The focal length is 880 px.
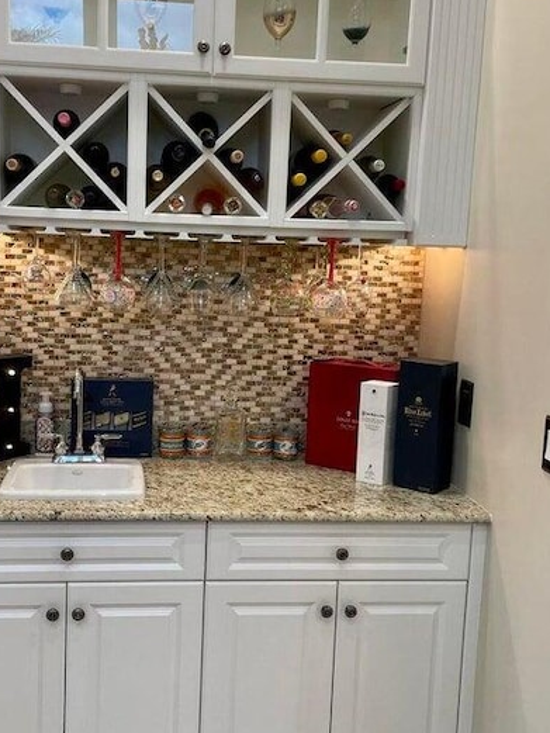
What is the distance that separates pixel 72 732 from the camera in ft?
7.42

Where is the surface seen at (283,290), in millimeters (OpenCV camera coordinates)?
(26, -248, 2894)

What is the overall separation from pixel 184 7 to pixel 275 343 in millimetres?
1057

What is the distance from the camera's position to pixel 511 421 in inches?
87.9

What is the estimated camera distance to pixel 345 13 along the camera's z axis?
8.17 feet

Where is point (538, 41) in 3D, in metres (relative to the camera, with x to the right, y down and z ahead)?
(0.62, -0.77, 2.16)

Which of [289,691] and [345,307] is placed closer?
[289,691]

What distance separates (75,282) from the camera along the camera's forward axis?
2.59 m

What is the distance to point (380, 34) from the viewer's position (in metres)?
2.51

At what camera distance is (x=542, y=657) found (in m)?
2.03

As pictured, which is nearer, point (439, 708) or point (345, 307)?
point (439, 708)

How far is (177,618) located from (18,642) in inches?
16.3

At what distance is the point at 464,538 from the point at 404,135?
1.16m

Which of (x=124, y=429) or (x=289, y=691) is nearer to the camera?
(x=289, y=691)

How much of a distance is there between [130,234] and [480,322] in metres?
1.05

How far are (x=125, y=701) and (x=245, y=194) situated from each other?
142 cm

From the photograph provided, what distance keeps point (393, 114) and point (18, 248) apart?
120 centimetres

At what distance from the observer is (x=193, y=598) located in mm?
2292

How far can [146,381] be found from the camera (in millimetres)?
2779

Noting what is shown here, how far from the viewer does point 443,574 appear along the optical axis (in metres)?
2.39

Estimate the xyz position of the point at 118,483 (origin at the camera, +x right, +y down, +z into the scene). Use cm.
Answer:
(-47, 35, 261)
